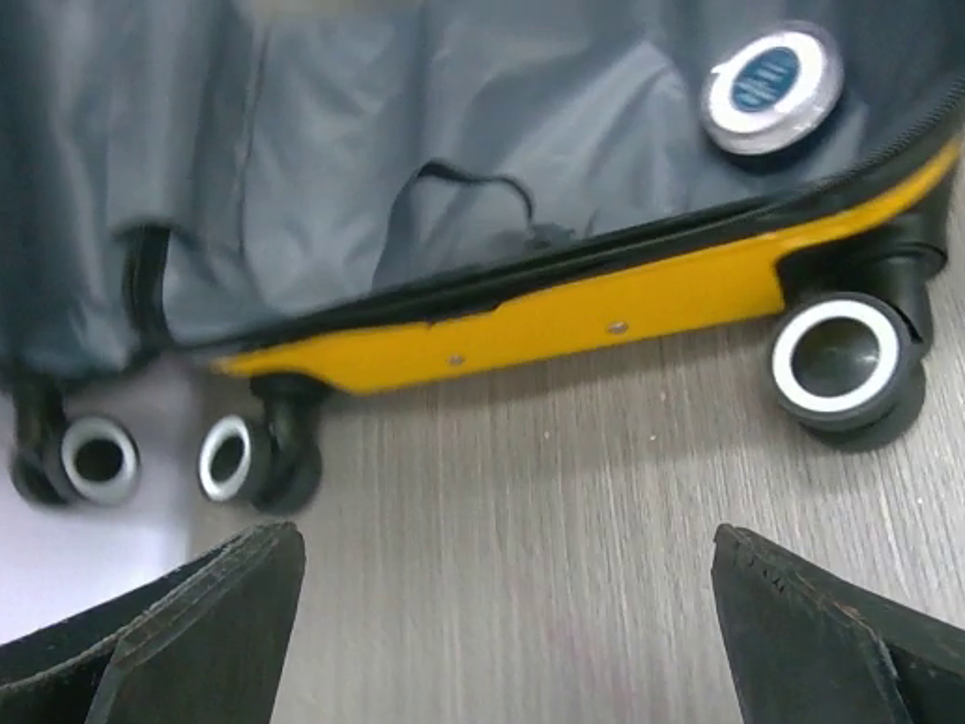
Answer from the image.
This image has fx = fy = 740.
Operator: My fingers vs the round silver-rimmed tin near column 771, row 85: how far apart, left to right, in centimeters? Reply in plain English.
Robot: For the round silver-rimmed tin near column 771, row 85: 12.3 cm to the right.
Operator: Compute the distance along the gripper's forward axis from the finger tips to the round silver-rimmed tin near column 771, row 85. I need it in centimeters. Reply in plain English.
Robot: 27.3 cm.
